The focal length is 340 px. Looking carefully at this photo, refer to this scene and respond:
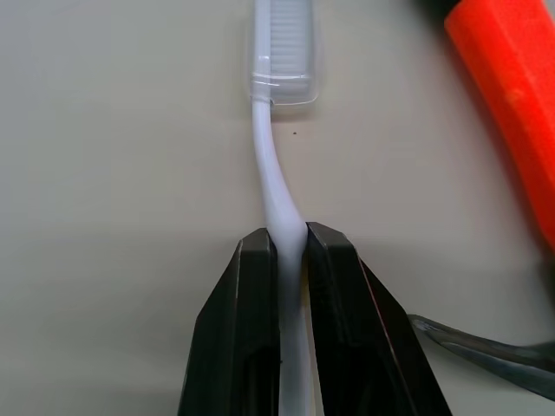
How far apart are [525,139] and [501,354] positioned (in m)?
0.059

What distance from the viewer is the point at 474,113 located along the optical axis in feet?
0.362

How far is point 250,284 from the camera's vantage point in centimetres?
6.8

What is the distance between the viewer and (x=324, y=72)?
0.116 metres

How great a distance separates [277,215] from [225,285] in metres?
0.027

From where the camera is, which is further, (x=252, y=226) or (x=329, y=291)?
(x=252, y=226)

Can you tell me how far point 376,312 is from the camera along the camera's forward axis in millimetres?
63

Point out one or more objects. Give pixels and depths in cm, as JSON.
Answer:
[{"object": "slim pale plastic toothbrush", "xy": [275, 187], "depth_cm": 9.4}, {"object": "orange-and-black hammer", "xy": [507, 95], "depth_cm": 9.7}]

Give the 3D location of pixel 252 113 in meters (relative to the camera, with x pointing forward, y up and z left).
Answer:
(0.101, 0.028, 0.006)

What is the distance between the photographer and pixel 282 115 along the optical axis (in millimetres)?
112

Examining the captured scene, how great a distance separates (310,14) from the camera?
0.105 meters

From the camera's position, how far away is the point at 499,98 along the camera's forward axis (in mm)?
99

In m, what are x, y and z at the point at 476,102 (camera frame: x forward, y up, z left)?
(0.111, 0.034, -0.067)

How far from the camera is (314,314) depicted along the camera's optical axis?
0.248 feet

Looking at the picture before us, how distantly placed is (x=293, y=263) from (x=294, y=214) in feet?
0.042

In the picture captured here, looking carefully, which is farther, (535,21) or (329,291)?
(535,21)

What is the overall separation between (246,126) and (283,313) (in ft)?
0.193
